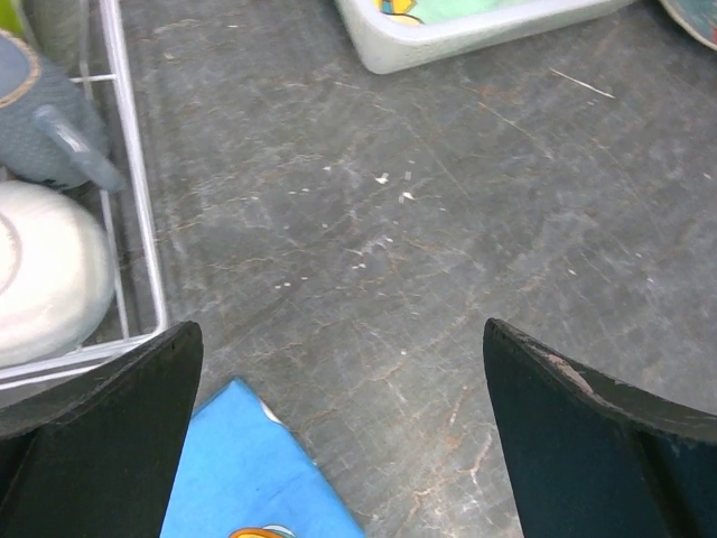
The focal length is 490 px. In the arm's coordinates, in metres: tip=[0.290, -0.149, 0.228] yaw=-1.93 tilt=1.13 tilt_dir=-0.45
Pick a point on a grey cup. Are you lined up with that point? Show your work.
Grey cup: at (20, 105)
Where the gripper would land if lowered vertically: (289, 365)
Gap right in the image ≈ -0.150 m
Gap up in the image ≈ 0.126 m
Image right, in the arm's axes = (cos(yaw), sin(yaw)) = (cos(-1.93), sin(-1.93)) = (-0.352, -0.936)
Image up, in the arm's axes = (-sin(yaw), cos(yaw)) = (0.936, -0.352)
Move = gap right * image right + gap up * image up = -0.150 * (-0.352, -0.936) + 0.126 * (0.936, -0.352) = (0.171, 0.096) m
Goal = tip + move = (0.290, -0.149) + (0.171, 0.096) = (0.461, -0.053) m
Distance to move = sqrt(0.171^2 + 0.096^2) = 0.196 m
Lined up (within 0.02 m)? 0.196 >= 0.02, so no
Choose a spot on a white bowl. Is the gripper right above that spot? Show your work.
White bowl: at (0, 269)
Where the gripper would land if lowered vertically: (289, 365)
Gap right in the image ≈ -0.157 m
Gap up in the image ≈ 0.043 m
Image right, in the arm's axes = (cos(yaw), sin(yaw)) = (cos(-1.93), sin(-1.93)) = (-0.352, -0.936)
Image up, in the arm's axes = (-sin(yaw), cos(yaw)) = (0.936, -0.352)
Move = gap right * image right + gap up * image up = -0.157 * (-0.352, -0.936) + 0.043 * (0.936, -0.352) = (0.096, 0.132) m
Goal = tip + move = (0.290, -0.149) + (0.096, 0.132) = (0.386, -0.017) m
Distance to move = sqrt(0.096^2 + 0.132^2) = 0.163 m
Lined up (within 0.02 m)? 0.163 >= 0.02, so no
